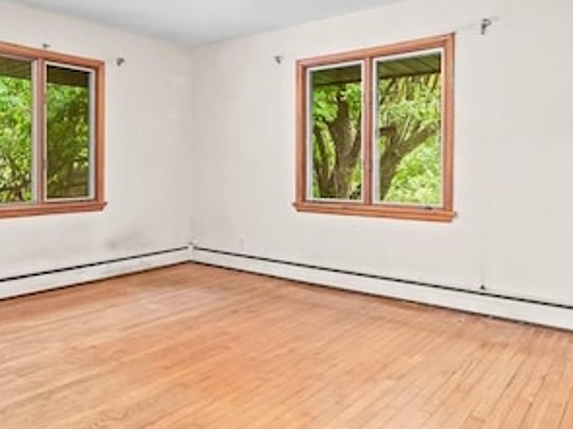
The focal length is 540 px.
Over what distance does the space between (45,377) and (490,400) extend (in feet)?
7.32

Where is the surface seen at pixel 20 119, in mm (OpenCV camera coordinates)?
(-2346, -835, 4320)

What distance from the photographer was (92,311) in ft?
13.2

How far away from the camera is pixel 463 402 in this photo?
2962 millimetres

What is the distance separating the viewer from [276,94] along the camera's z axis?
547 cm

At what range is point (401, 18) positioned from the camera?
15.6ft

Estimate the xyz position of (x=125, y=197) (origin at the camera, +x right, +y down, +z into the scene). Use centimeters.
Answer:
(-167, -18, 535)

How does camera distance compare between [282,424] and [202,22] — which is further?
[202,22]

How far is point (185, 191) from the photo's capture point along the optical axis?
6116mm

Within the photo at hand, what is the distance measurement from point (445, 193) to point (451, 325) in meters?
1.04

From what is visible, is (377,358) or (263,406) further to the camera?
(377,358)

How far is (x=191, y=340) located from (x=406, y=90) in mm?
2874

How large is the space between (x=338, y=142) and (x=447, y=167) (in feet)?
3.44

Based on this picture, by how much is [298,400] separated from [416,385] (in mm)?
693

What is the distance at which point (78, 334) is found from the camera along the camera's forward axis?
3.44 meters

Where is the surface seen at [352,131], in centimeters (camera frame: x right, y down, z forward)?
(56, -79, 523)

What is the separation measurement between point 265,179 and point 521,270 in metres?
2.33

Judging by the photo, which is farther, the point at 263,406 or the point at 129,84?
the point at 129,84

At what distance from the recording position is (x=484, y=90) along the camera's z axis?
14.7 ft

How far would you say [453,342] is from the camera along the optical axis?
3.91m

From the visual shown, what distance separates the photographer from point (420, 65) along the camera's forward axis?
484 centimetres

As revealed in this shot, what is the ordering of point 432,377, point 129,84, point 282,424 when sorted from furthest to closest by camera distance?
point 129,84, point 432,377, point 282,424

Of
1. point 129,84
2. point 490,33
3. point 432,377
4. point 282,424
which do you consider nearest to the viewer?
point 282,424
